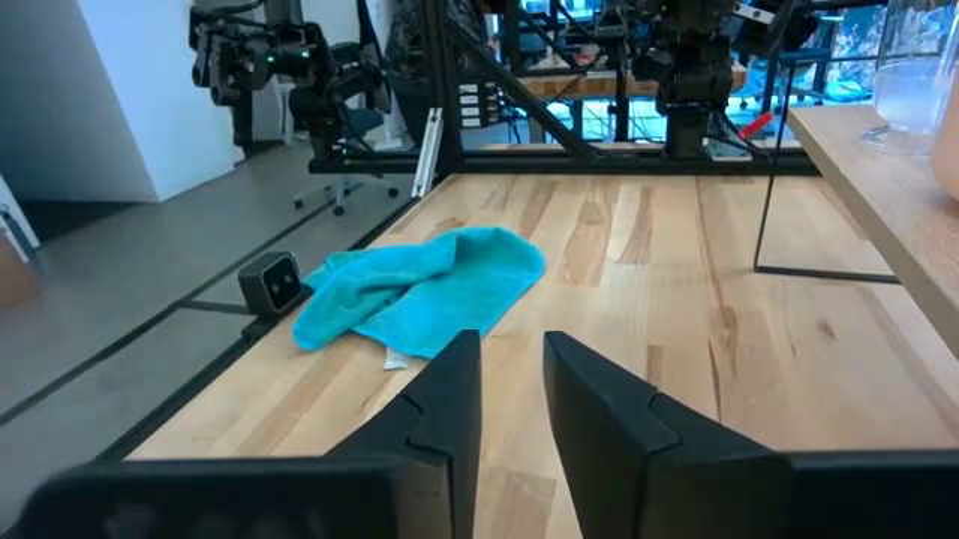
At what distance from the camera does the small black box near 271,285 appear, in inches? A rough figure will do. About 17 inches from the camera.
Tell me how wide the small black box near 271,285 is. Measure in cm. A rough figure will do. 5 centimeters wide.
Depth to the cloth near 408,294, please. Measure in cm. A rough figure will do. Maybe 44 centimeters.
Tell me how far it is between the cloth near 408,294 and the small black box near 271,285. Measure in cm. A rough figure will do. It comes to 12 centimeters.
